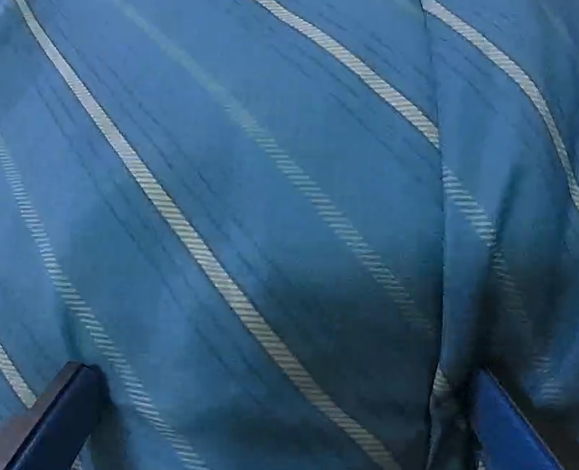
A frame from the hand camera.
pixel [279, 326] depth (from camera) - 10.4 cm
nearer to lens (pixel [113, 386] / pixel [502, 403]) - Pixel [502, 403]
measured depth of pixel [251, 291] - 10.7 cm
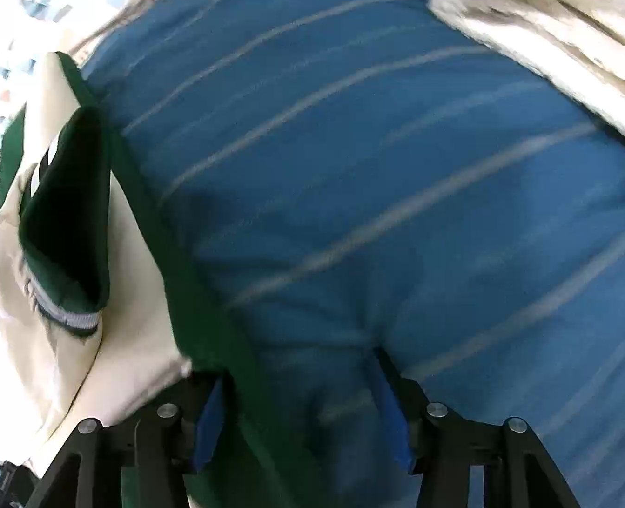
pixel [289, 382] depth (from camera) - 9.6 cm
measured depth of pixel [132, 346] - 9.2 cm
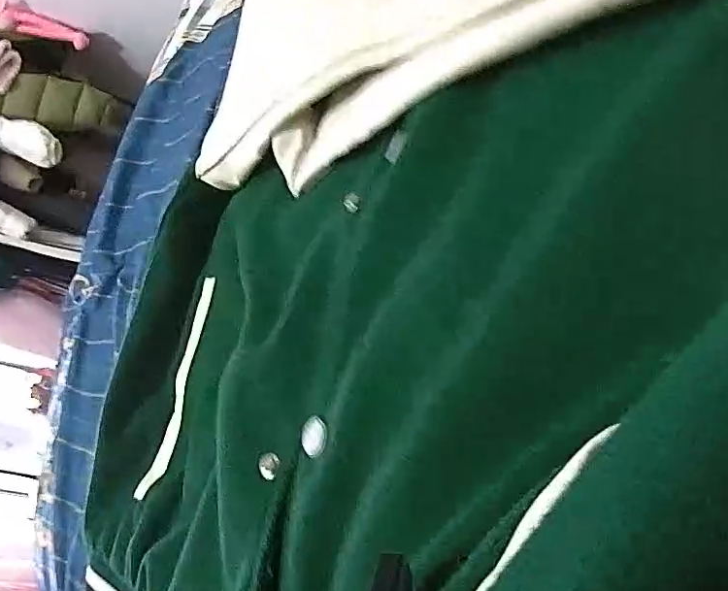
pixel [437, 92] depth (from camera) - 26.7 cm
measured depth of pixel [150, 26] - 159.1 cm
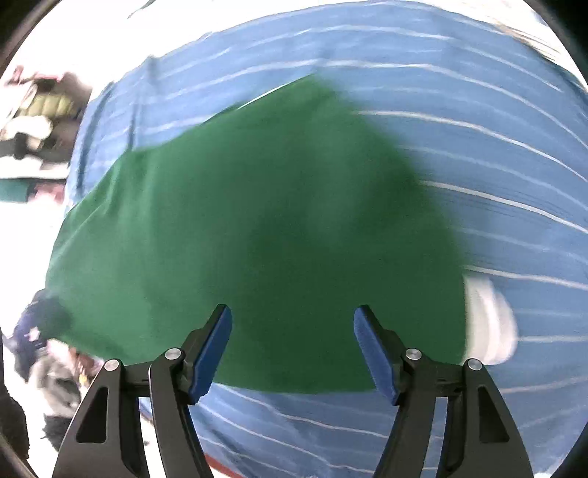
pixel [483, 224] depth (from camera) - 11.0 cm
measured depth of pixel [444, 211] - 12.0 cm
